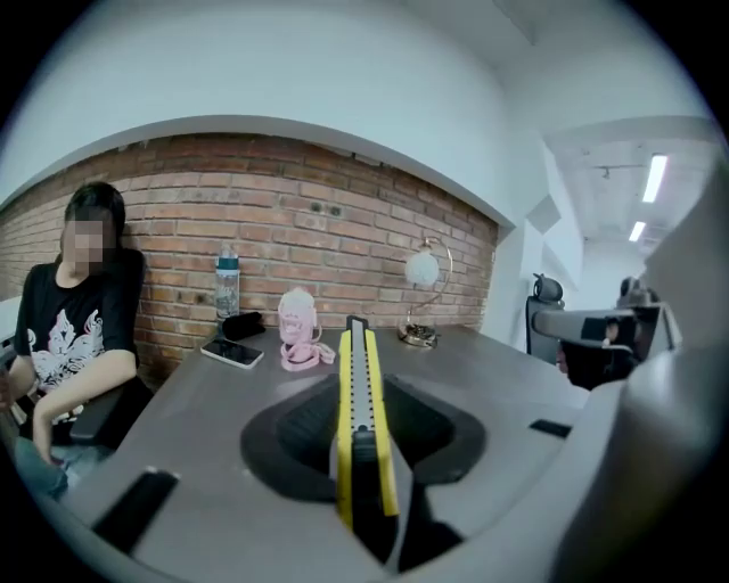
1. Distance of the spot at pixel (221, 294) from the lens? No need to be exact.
428 millimeters
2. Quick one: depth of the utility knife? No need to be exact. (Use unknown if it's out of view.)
99 millimeters
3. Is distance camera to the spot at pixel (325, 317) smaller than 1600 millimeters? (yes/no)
yes
